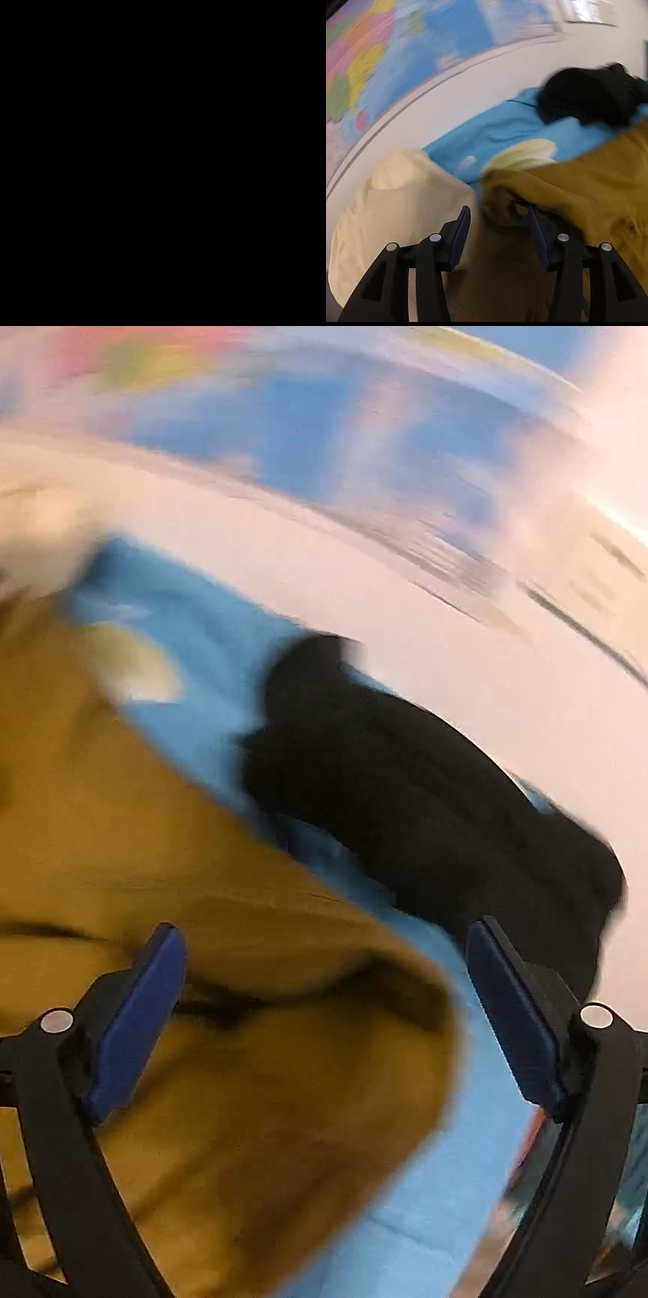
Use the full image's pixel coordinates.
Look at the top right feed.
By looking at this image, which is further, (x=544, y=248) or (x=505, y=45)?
(x=505, y=45)

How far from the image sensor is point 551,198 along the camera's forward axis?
0.100m

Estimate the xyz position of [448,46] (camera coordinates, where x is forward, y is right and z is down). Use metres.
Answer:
(0.187, -0.065, -0.182)

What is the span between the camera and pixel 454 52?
198 millimetres

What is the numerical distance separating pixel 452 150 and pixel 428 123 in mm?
71

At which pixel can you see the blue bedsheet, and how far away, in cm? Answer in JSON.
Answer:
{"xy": [498, 129], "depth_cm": 28.6}

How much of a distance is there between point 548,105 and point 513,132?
86mm

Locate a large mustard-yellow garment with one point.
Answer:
(609, 185)

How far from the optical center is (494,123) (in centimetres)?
28.4

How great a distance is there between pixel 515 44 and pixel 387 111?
0.833 ft

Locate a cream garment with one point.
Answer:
(398, 198)

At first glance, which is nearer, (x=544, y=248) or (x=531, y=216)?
(x=544, y=248)

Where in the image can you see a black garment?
(584, 99)

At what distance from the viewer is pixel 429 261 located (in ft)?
0.190

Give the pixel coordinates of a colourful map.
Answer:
(349, 74)

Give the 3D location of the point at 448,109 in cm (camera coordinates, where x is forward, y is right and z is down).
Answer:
(26.1, -7.1, -9.3)

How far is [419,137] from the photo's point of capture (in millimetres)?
273

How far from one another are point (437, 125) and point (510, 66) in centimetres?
17.2

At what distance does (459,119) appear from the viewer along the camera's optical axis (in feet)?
0.912

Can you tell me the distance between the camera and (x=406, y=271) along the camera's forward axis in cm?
6.2

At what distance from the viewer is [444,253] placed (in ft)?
0.223

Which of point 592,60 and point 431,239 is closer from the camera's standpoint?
point 431,239
